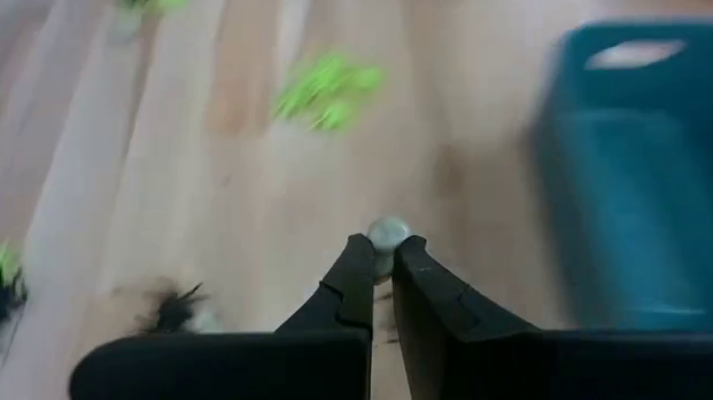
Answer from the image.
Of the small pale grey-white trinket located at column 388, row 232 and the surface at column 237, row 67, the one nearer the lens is the small pale grey-white trinket located at column 388, row 232.
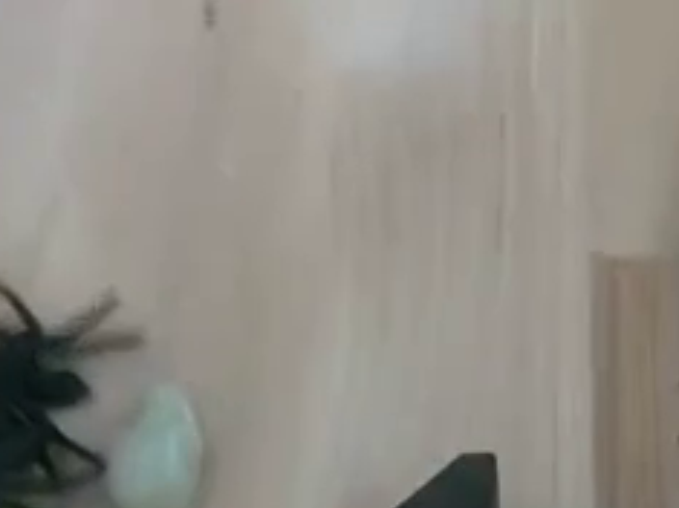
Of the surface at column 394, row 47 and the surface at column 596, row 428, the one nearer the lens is the surface at column 596, row 428.
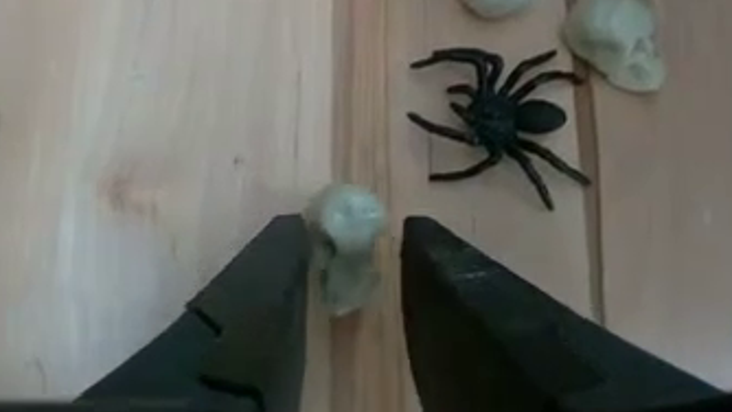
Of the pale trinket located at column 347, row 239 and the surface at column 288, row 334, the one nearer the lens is the surface at column 288, row 334.
